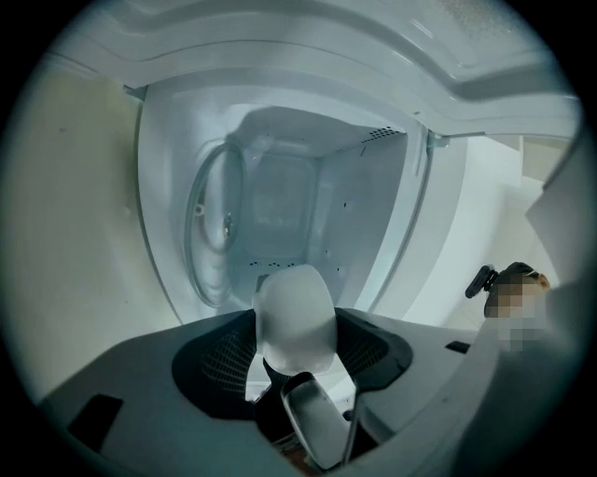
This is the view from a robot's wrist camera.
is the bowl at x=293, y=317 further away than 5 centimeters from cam yes
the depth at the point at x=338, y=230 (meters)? approx. 0.250 meters
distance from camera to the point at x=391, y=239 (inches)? approx. 4.6 inches
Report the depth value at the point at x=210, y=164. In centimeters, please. approx. 11.6 centimeters
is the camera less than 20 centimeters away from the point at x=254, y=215 no
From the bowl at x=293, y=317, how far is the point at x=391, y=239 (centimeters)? approx. 10.8 centimeters
